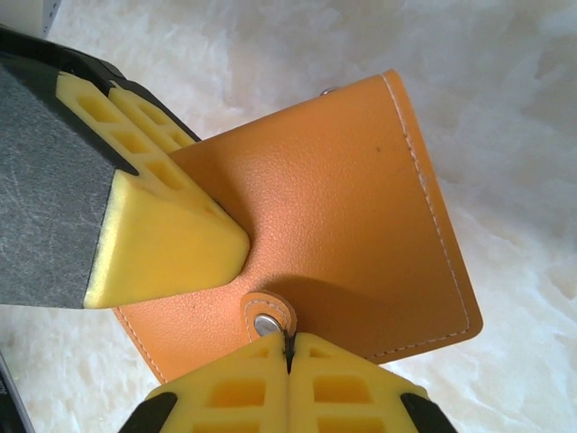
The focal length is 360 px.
What is the depth value of pixel <349, 199>? Use inches. A rough figure will do. 4 in.
Pixel <364, 308> is how far from the camera? Use inches. A rough figure will do. 4 in.
Guess how far pixel <455, 301> is from the lens. Use inches. A rough figure will do. 4 in.
Between pixel <553, 283> and pixel <186, 123>, which is nearer the lens? Pixel <553, 283>.
Pick the nearer of pixel <478, 300> and pixel <307, 188>. Pixel <307, 188>.
